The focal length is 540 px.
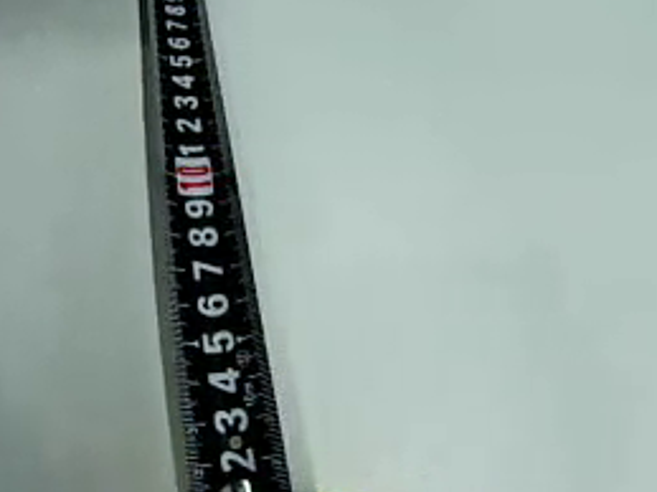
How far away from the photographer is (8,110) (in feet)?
0.55

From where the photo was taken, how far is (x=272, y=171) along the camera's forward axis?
0.550 feet

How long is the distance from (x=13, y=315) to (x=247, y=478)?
85 millimetres

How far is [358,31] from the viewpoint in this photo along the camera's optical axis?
0.20m

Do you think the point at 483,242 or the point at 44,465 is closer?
the point at 44,465

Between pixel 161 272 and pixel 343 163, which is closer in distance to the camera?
pixel 161 272

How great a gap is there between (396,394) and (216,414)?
0.05 m

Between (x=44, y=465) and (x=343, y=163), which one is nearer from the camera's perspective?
(x=44, y=465)

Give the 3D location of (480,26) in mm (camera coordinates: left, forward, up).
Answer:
(-68, 212, 93)

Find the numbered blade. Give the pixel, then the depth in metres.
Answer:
(201, 232), 0.136 metres

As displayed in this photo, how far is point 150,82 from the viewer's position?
0.17 meters

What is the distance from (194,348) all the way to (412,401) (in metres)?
0.06

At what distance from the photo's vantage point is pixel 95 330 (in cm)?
13.9

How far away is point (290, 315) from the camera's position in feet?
0.49

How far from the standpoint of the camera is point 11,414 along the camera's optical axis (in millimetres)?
124

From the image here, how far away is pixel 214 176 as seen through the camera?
14.6 cm

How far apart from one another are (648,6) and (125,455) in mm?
330

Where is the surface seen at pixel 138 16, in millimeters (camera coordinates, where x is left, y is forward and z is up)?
(75, 194, 94)
